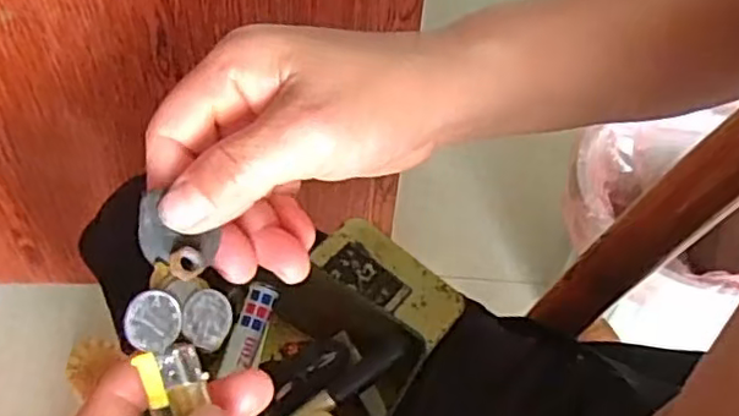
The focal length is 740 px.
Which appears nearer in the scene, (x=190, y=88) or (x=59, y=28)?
(x=190, y=88)

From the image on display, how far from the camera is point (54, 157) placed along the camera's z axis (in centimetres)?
69.2

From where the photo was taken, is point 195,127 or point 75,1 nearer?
point 195,127

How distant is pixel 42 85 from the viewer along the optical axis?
624 millimetres

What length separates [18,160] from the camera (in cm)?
69.3

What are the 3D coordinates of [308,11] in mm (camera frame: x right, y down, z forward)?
(-48, -154, 576)

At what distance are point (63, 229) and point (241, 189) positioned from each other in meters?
0.616

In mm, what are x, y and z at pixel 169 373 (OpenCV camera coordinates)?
(-62, 52, 228)

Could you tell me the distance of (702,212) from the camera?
17.03 inches

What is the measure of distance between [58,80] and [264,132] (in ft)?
1.526

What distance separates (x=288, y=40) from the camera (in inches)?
9.48

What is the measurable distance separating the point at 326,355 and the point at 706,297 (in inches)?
18.28

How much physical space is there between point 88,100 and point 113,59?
56 mm

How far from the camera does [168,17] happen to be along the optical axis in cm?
57.9

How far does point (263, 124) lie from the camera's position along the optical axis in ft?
0.752

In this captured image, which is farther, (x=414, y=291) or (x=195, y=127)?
(x=414, y=291)

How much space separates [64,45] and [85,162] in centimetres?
14.0

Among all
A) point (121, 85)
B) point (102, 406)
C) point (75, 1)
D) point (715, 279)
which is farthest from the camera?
point (715, 279)

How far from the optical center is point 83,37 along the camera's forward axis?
1.925 feet

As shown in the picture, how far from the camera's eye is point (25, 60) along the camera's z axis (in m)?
0.601

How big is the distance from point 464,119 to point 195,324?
117 mm

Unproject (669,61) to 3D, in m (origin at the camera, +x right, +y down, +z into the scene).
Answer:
(0.127, -0.062, 0.315)

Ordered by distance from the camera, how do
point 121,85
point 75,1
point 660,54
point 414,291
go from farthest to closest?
point 121,85 > point 75,1 > point 414,291 > point 660,54
